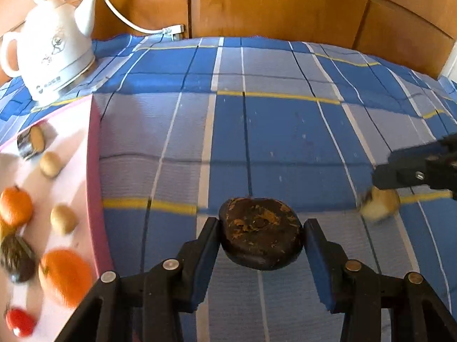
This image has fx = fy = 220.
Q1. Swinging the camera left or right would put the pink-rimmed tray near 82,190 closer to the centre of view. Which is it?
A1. left

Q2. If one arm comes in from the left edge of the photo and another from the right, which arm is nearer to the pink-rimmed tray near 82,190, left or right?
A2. left

